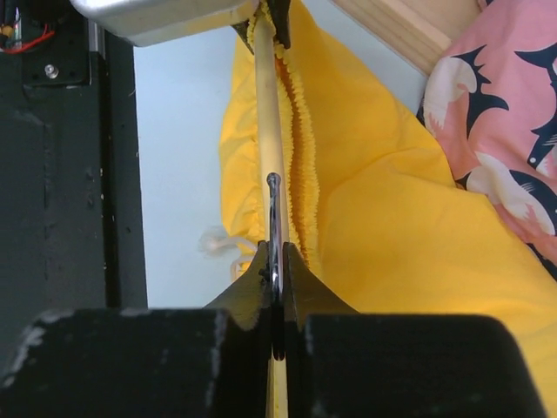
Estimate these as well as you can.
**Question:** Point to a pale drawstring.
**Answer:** (218,242)

